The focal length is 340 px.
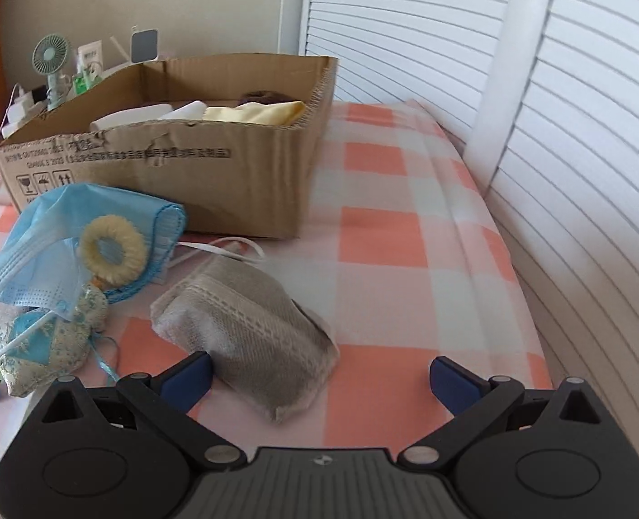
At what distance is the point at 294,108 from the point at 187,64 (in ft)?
0.579

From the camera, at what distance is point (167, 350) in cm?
15.1

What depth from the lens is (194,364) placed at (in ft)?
0.398

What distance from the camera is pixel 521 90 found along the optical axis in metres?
0.243

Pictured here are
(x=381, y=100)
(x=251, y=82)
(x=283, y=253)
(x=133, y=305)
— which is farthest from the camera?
(x=381, y=100)

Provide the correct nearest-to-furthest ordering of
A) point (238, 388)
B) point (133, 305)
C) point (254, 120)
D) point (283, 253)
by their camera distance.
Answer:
point (238, 388)
point (133, 305)
point (283, 253)
point (254, 120)

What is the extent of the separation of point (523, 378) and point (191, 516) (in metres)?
0.169

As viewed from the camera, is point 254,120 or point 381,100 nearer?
point 254,120

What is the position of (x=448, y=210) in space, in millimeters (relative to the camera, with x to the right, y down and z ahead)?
(99, -39, 247)

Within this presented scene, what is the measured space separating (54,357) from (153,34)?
0.724 meters

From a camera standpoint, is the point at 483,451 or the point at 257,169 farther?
the point at 257,169

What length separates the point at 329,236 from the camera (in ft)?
0.705

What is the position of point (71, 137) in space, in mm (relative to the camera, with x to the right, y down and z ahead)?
(-151, -77, 155)

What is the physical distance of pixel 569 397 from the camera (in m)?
0.072

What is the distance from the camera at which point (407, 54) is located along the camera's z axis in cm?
44.5

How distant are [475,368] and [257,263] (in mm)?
134

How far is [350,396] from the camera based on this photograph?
0.141 m

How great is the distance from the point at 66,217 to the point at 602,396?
0.428 metres

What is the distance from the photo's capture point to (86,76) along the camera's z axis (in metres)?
0.505

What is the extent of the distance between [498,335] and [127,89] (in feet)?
1.461

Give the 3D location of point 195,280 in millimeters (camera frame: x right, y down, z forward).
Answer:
(-59, 10, 153)

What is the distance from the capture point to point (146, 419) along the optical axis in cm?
6.8

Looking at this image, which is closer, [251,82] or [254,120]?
[254,120]
